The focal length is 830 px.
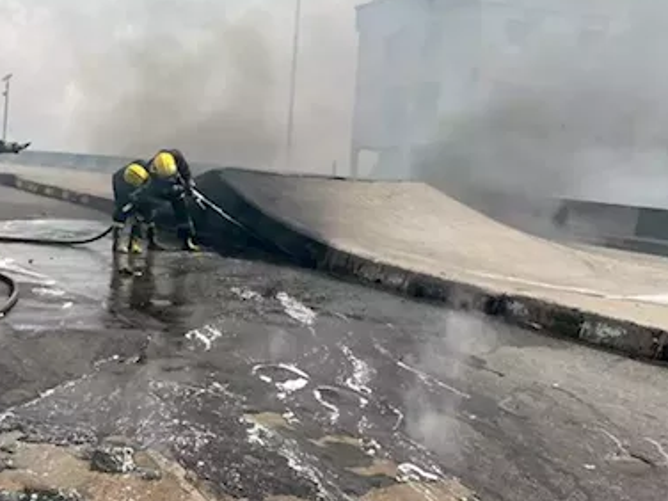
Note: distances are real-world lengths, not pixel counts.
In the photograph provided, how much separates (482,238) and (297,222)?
7.01 ft

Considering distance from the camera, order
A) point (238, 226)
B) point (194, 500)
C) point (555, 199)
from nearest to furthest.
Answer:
point (194, 500), point (238, 226), point (555, 199)

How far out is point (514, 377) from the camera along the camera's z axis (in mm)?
4303

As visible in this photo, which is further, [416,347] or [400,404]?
[416,347]

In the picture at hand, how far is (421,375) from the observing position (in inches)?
163

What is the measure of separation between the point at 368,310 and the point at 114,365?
250 cm

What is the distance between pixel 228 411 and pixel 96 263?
14.5 ft

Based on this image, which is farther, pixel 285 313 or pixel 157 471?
pixel 285 313

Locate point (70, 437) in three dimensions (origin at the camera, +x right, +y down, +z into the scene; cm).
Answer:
(-89, 64, 274)

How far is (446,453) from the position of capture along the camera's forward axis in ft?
9.82

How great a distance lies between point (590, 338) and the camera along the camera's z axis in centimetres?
546

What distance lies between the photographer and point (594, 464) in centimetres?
307

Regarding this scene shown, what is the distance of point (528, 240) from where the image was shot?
972cm

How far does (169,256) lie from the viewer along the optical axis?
797 centimetres

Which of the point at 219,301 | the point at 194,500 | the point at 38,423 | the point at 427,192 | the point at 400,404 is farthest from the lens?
the point at 427,192

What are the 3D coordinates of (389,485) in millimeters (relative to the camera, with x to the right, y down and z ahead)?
(172, 734, 2615)

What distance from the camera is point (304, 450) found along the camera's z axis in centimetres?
284

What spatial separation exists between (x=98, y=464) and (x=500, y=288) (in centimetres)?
426

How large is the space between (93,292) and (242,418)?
9.77 ft

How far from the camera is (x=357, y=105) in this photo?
2644 centimetres

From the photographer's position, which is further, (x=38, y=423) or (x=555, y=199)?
(x=555, y=199)

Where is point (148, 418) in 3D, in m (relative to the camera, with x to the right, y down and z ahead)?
(-0.69, 0.63, 3.03)

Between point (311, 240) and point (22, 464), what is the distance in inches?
221
